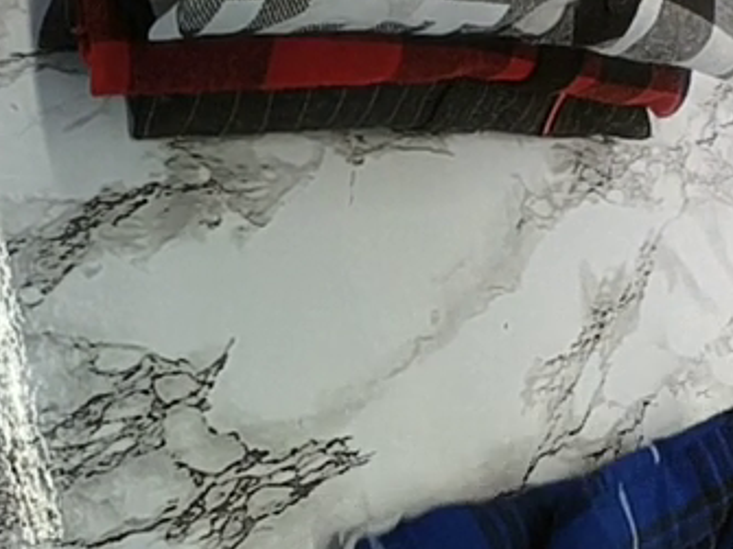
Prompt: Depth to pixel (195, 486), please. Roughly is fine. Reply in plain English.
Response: It's about 200 mm away.

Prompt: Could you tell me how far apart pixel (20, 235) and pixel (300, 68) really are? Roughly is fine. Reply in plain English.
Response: roughly 91 mm

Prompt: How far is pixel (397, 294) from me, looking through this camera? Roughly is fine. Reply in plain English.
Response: Close to 253 mm.

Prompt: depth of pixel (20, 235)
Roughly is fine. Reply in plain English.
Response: Somewhere near 190 mm.

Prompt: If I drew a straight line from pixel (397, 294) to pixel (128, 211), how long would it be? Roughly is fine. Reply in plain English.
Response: It comes to 95 mm.

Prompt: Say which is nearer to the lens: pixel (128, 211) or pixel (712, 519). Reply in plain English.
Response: Looks like pixel (128, 211).

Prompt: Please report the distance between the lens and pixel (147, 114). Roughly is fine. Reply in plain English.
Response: Maybe 207 mm.

